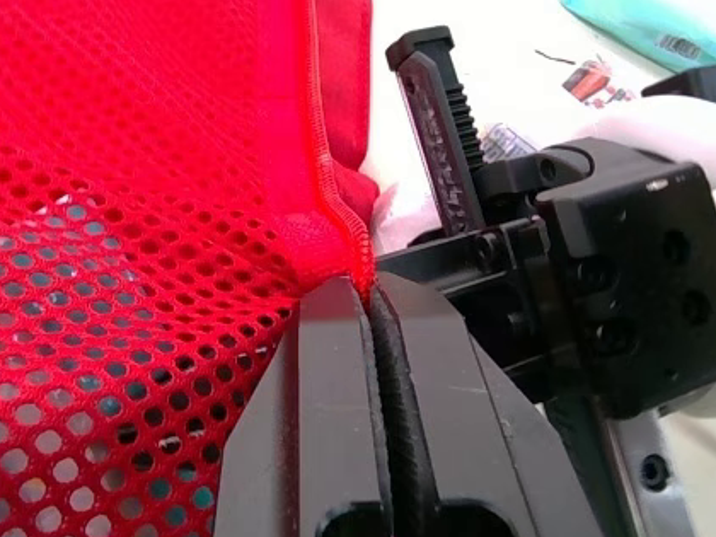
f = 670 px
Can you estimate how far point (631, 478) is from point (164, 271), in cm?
8.7 cm.
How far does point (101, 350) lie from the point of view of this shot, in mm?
94 mm.
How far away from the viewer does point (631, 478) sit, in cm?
12.1 cm.
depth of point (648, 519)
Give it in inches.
4.7 in.
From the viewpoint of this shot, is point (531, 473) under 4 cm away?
No.
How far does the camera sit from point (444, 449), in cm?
6.5 cm.
